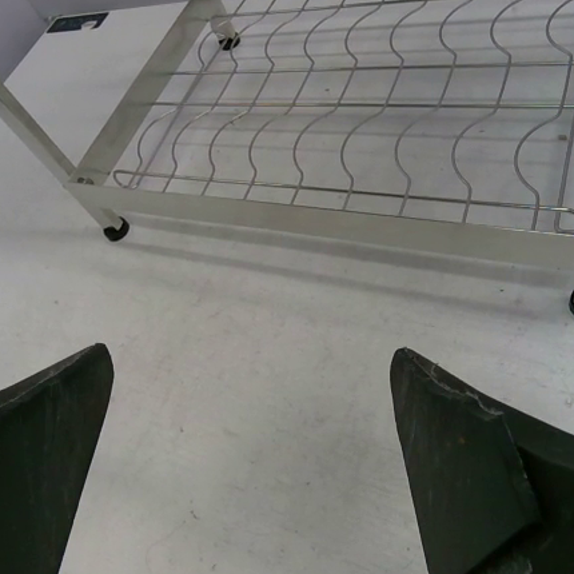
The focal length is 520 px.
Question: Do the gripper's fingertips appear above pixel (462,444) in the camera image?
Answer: Yes.

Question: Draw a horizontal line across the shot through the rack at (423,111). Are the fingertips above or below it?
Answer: The fingertips appear below the rack at (423,111) in the shot.

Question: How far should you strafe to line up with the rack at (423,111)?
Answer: About 12.8 centimeters to the right.

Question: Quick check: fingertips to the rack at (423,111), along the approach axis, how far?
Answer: 30.8 centimeters or so.

